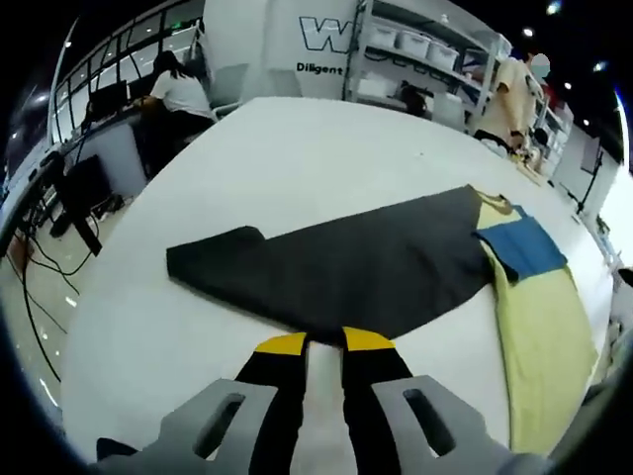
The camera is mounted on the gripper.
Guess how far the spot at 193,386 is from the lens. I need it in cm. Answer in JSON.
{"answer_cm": 8.8}
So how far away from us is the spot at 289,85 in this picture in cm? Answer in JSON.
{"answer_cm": 149.8}
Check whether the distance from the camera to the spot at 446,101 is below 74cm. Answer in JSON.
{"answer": false}
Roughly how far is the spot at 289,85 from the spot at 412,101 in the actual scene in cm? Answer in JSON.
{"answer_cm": 122.3}
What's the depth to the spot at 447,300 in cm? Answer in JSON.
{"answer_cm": 14.7}
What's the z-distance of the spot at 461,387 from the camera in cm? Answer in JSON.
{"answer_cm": 9.7}
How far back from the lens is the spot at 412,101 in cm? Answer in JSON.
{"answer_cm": 165.3}
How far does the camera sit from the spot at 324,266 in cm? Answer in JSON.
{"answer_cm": 16.0}
